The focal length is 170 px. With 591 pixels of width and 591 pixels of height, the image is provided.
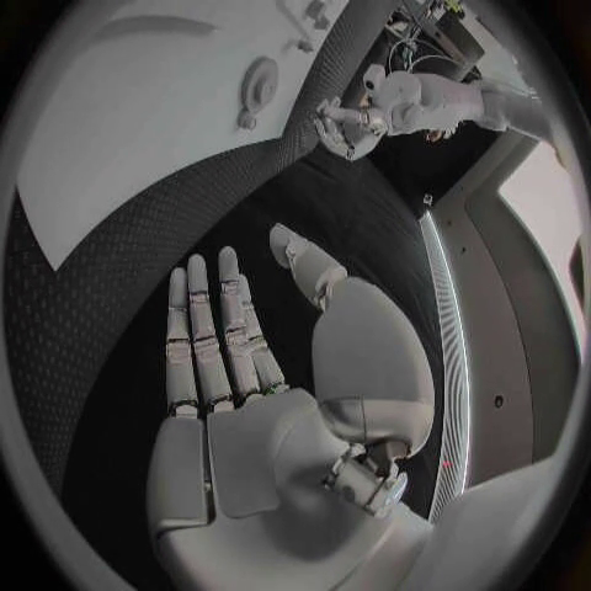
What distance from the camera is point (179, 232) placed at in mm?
190

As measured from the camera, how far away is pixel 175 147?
0.106m

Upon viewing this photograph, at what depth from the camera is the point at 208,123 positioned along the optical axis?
0.123 meters

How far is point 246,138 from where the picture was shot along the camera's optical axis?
0.650ft

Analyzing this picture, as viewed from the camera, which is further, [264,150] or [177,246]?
[264,150]

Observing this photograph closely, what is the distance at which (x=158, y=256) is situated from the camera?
17.1cm

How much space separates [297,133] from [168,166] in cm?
38.2

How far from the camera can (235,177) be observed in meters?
0.251

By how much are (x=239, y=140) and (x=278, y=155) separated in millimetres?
206

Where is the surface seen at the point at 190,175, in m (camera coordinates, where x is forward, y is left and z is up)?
(0.152, 0.117, 0.111)

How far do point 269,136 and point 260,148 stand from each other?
0.025m

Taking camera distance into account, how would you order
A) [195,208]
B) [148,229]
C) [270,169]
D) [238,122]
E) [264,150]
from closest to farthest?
[148,229], [238,122], [195,208], [264,150], [270,169]

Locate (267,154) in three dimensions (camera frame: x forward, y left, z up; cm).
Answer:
(30.2, 5.0, 24.0)

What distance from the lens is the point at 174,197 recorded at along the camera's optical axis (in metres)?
0.148

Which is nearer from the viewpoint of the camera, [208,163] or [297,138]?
[208,163]

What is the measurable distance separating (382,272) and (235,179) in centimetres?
103.9

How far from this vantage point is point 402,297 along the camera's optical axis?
3.298 ft

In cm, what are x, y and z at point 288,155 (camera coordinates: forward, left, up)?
(42.0, 0.8, 32.8)

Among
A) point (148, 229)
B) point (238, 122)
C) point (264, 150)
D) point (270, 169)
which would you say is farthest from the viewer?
point (270, 169)

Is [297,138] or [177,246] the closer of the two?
[177,246]

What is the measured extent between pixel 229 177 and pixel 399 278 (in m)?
1.247

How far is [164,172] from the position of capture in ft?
0.368

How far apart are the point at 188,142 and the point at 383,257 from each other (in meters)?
1.255
